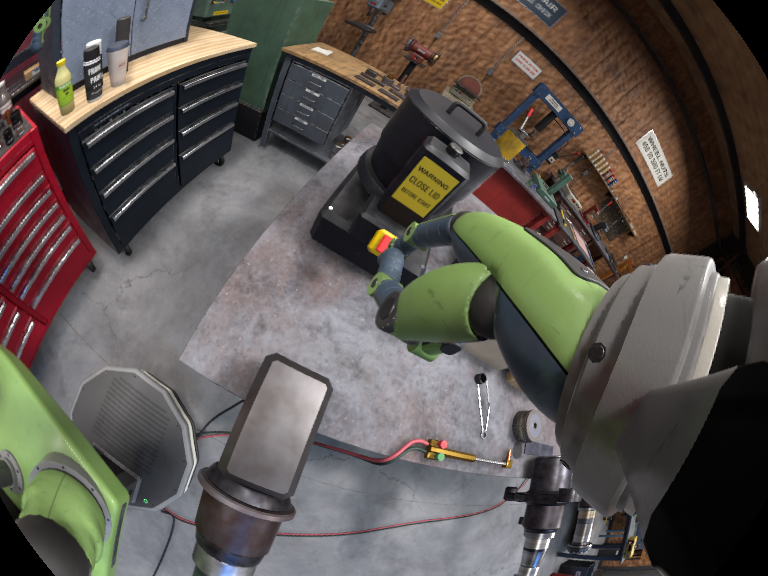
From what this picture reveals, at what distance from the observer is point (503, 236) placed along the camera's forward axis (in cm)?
8.3

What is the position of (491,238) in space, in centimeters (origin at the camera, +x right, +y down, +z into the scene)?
(3.8, -1.7, 8.7)

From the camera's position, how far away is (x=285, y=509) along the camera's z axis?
28.5 cm

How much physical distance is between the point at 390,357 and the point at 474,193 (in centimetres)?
205.1

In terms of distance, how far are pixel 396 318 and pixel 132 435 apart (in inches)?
48.07

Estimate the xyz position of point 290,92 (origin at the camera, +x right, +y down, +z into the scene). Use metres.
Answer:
(-0.634, -1.327, 1.365)

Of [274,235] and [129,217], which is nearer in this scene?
[274,235]

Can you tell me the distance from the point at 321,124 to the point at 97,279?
1.739 metres

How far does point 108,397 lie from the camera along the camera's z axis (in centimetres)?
56.6

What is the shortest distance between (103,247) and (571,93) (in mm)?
5100

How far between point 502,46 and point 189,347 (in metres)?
4.192

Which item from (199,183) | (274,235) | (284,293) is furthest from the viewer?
(199,183)

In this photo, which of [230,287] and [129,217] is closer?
[230,287]

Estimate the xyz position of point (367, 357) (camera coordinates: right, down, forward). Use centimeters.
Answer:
(-3.9, 16.3, 60.1)

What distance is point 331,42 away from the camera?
264.0cm

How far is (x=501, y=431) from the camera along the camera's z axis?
2.311 feet

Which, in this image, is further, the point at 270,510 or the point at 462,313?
the point at 270,510

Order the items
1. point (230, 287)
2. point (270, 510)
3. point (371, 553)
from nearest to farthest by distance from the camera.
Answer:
1. point (270, 510)
2. point (230, 287)
3. point (371, 553)

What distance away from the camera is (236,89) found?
1.038 m

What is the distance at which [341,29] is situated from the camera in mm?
2453

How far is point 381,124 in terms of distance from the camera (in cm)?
288.4

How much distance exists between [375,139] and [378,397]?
1013 mm

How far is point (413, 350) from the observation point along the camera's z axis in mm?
139
